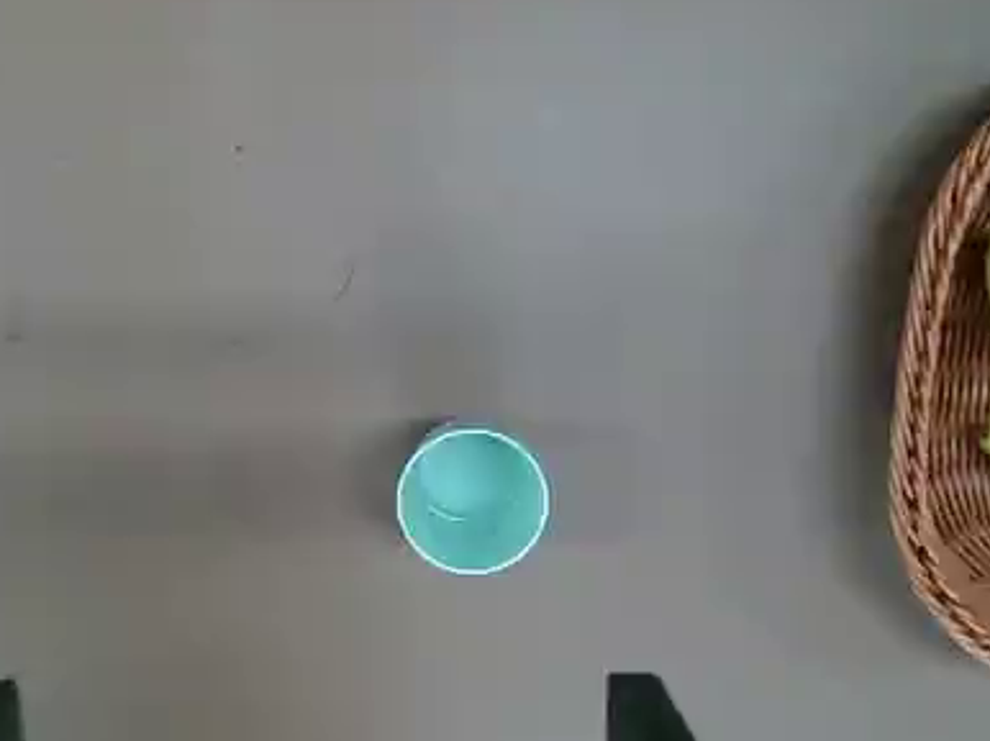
| the green cup z distance from camera | 57.1 centimeters. |
| sideways offset of the green cup from fingertips | Right: 6.3 centimeters. |
